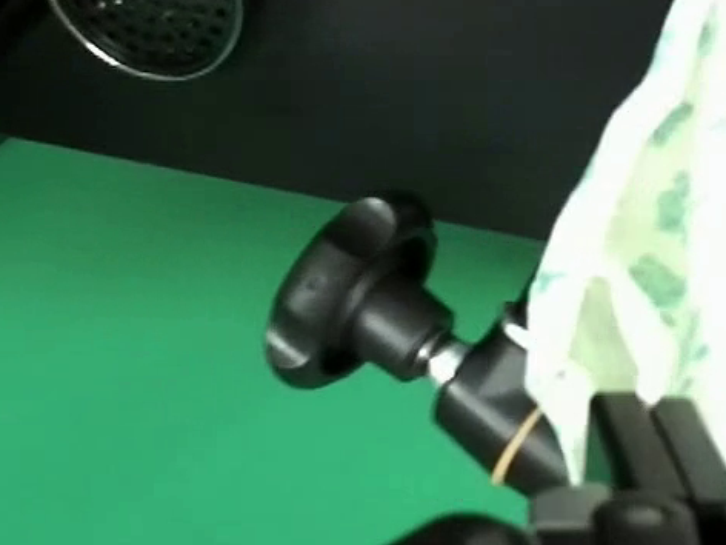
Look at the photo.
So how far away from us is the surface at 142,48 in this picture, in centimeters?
52 cm
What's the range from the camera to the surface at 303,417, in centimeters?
68 cm
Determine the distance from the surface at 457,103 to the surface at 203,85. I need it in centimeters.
13 cm
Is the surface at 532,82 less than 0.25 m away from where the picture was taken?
no
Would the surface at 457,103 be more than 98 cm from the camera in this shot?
no
